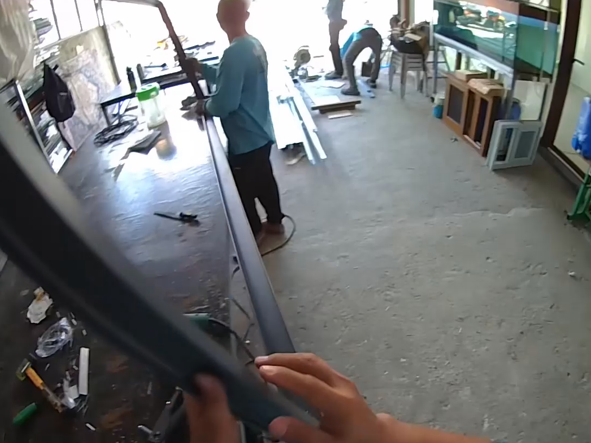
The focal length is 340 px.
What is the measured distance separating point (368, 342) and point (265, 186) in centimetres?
104.6

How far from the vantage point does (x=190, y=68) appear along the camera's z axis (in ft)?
5.231

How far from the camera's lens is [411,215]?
219.4cm

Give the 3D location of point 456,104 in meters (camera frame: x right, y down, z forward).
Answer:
(1.559, -1.176, 2.882)

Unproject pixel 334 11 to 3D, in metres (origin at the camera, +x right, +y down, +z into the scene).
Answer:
(0.519, -2.963, 4.026)

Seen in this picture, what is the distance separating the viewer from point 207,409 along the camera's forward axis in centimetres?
24.6

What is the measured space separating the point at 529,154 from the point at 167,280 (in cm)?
298.5

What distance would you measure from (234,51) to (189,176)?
0.612 m

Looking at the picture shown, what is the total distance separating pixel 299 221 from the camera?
7.434 ft

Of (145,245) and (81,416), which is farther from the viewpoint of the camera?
(145,245)

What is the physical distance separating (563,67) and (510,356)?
2.578m

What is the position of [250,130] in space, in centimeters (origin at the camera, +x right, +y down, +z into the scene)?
(-21.5, -44.1, 156.9)

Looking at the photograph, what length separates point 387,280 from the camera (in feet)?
6.007

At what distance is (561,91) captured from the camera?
2.236 m

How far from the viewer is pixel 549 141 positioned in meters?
2.686

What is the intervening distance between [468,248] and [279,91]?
314.9cm

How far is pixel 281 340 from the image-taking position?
1.936 feet

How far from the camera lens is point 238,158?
1.705 meters

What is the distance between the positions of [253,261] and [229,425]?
1.750ft
